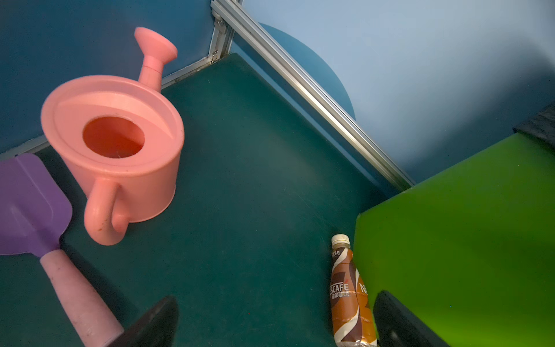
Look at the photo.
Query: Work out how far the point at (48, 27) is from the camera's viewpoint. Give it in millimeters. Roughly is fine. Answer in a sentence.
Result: The point at (48, 27) sits about 199 millimeters away.
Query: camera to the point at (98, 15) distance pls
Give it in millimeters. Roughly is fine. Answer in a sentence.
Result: I'd estimate 229 millimeters.
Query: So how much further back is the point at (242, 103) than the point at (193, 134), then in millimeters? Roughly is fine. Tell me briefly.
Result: Looks like 86 millimeters.
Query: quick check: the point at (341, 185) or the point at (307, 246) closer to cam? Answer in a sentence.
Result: The point at (307, 246) is the nearer one.
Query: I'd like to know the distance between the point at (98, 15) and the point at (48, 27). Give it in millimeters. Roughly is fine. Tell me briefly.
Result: Best guess: 53 millimeters.
